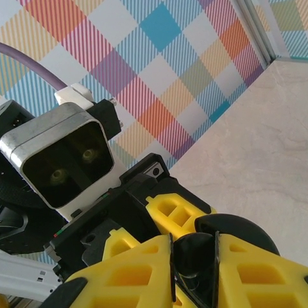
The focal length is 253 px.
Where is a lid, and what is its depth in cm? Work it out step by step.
Pixel: (247, 227)
Opposite edges: (198, 218), (271, 239)
Apparent size = √((271 - 198)² + (239 - 218)²) = 76 px
Real size ≈ 3.4 cm
Distance from the camera = focal length × real size / apparent size = 253 × 3.4 / 76 = 11.3 cm
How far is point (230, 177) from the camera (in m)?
0.606
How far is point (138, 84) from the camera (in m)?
0.691
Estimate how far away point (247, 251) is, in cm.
7.5
